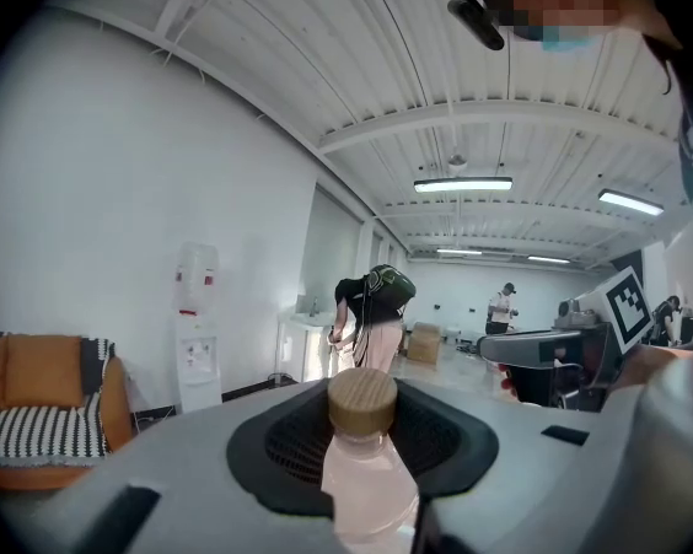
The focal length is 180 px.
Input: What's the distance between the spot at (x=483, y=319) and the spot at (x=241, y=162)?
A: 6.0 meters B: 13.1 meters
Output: A
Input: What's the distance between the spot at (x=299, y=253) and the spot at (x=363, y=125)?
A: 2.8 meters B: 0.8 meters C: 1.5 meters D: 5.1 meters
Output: C
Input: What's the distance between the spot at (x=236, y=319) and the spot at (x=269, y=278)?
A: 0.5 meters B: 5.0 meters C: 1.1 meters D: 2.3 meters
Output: A
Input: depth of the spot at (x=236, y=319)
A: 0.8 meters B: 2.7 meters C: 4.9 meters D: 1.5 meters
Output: D
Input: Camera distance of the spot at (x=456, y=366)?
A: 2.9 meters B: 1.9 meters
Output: A
